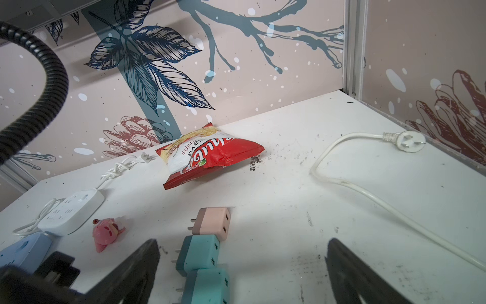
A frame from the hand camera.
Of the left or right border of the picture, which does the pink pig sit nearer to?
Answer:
left
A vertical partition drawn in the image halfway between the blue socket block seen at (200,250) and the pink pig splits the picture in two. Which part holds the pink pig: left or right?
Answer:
left
